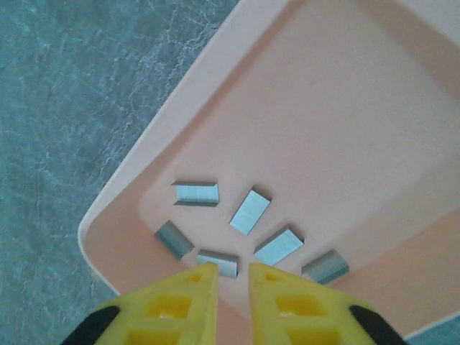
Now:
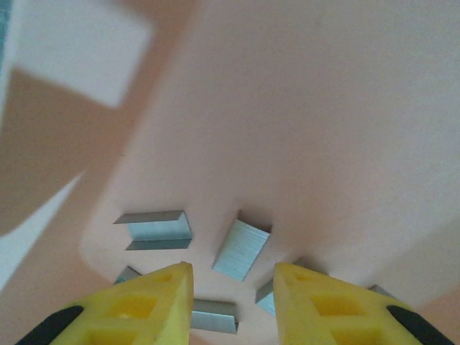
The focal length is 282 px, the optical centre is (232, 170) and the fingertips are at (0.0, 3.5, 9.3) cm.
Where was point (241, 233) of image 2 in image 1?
[252, 200]
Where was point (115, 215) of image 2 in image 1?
[170, 181]
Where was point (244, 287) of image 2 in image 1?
[247, 242]
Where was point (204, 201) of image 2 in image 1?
[232, 177]
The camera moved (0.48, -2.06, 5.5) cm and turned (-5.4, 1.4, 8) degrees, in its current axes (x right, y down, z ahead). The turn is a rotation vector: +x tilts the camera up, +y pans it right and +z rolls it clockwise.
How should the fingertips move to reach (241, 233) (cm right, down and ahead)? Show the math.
Match in image 1: (252, 200)
Lens distortion: small
Without the rotation = (252, 200) rotated by (5.4, -1.4, -8) degrees = (247, 171)
Disparity in y = 171 - 233 = -62 px
Pixels from centre = 171 - 170 = 1 px
Depth = (focal length · move down - pixels from centre · move ahead) / disparity = (282 · (-2.06) - 1 · 5.5) / (-62) = (-580.92 - 5.5) / (-62) = -586.42 / (-62) = 9.5 cm
Right of the camera = (x - centre x) · depth / focal length = (241 - 232) · 9.5 / 282 = 0.3 cm
Down from the camera = (y - centre y) · depth / focal length = (233 - 170) · 9.5 / 282 = 2.1 cm
Offset = (right, down, depth) - fingertips = (0.3, 2.1, 9.5) - (0.0, 3.5, 9.3) = (0.3, -1.4, 0.2) cm
Between the fingers? maybe
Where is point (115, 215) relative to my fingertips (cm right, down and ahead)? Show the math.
Match in image 1: (170, 181)
Lens distortion: small
Without the rotation = (170, 181) rotated by (5.4, -1.4, -8) degrees = (163, 164)
Disparity in y = 164 - 215 = -51 px
Pixels from centre = 164 - 170 = -6 px
Depth = (focal length · move down - pixels from centre · move ahead) / disparity = (282 · (-2.06) - (-6) · 5.5) / (-51) = (-580.92 - (-33)) / (-51) = -547.92 / (-51) = 10.7 cm
Right of the camera = (x - centre x) · depth / focal length = (115 - 232) · 10.7 / 282 = -4.4 cm
Down from the camera = (y - centre y) · depth / focal length = (215 - 170) · 10.7 / 282 = 1.7 cm
Offset = (right, down, depth) - fingertips = (-4.4, 1.7, 10.7) - (0.0, 3.5, 9.3) = (-4.4, -1.8, 1.4) cm
Between the fingers? no
